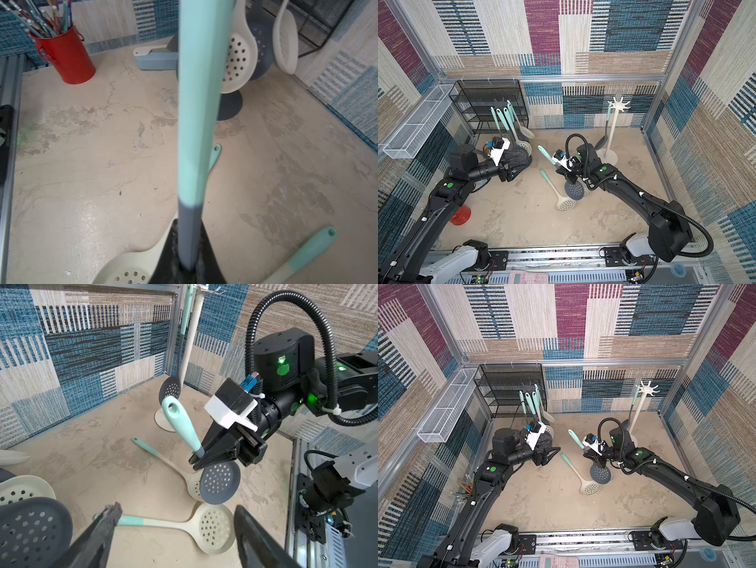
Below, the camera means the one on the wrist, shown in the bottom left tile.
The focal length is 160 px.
**Question:** fingertips to the grey skimmer at pixel x=220, y=481, forward component along the gripper's pointing direction only, in centimeters? Roughly is fine. Format: JSON
**Answer:** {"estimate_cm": 17}

**Question:** How much farther forward along the approach axis is the white utensil rack at pixel x=190, y=332 than the fingertips, in centimeters? Roughly is fine. Format: JSON
**Answer:** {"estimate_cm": 42}

**Question:** lateral offset of the white utensil rack at pixel x=190, y=332 from the end effector's fingertips. Use centimeters. Roughly is fine. Format: JSON Use signs: + is right.
**Answer:** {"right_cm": 4}

**Question:** What is the up/down distance the TCP must travel in the tool frame to align with the white utensil rack at pixel x=190, y=332, in centimeters? Roughly is fine. Format: JSON Use signs: + is down.
**Answer:** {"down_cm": -9}

**Question:** How far is the grey skimmer at pixel x=220, y=481 displaced sideways from the gripper fingers, in centimeters? Roughly is fine. Format: JSON Use signs: + is right.
**Answer:** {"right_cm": 9}

